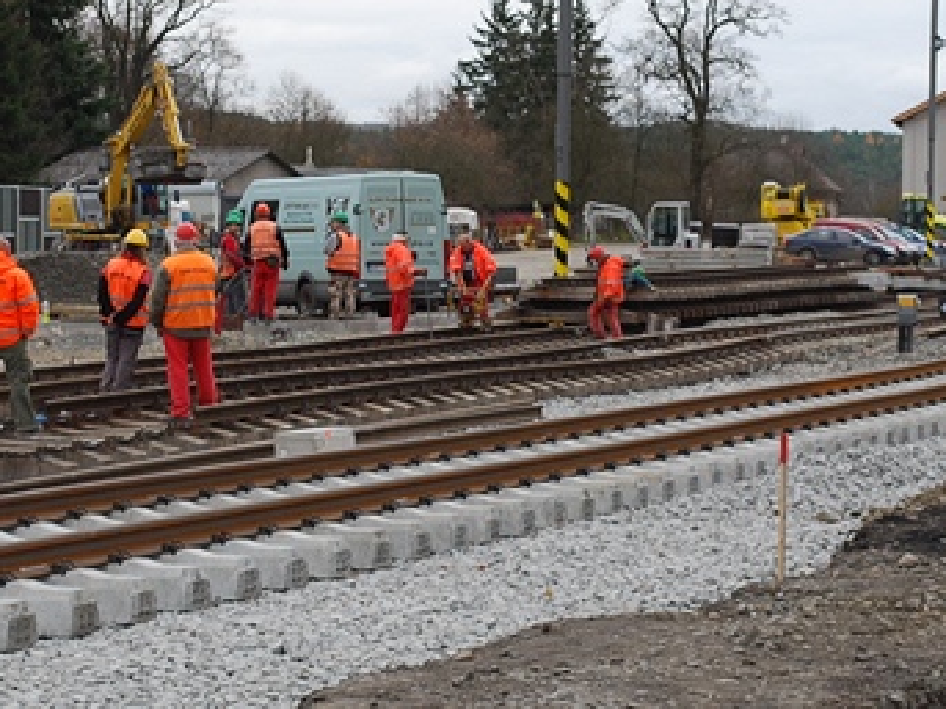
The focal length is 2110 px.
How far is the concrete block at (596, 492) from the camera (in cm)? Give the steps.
Opposite edges: (563, 482), (617, 482)
Real size: about 34.0 cm
Apparent size = 617 - 563 = 54 px
Depth = focal length * real size / apparent size = 2110 * 34.0 / 54 = 1328.5 cm
